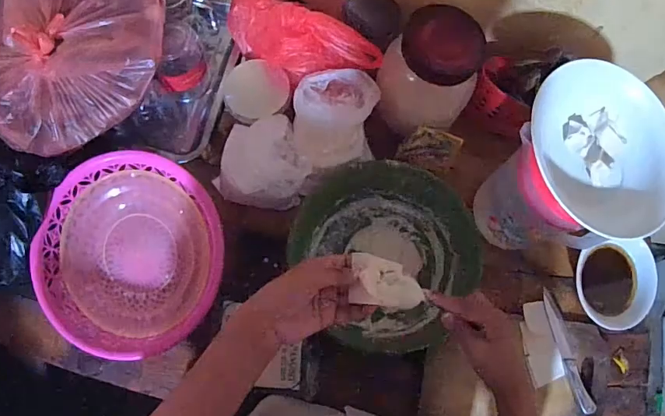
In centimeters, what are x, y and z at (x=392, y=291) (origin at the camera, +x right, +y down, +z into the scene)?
(5.5, 7.8, 43.6)

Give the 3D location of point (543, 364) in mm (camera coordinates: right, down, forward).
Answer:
(297, 231, 614)

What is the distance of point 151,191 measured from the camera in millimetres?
622

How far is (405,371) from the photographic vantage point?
1.892ft

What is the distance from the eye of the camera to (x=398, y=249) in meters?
0.672

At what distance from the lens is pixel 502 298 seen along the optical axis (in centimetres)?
63.0

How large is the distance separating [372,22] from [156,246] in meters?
0.435

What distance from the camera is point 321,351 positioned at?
1.902 feet

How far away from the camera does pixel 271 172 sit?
1.866ft

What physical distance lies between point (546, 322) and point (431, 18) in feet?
1.474

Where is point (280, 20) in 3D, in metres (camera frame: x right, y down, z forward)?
(-0.067, -0.229, 0.558)

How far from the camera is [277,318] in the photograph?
42.1cm

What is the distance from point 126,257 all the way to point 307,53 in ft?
1.208

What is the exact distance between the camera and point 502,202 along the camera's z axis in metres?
0.603

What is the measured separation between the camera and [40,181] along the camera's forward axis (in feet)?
1.769

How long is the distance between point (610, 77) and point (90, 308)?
0.706 meters
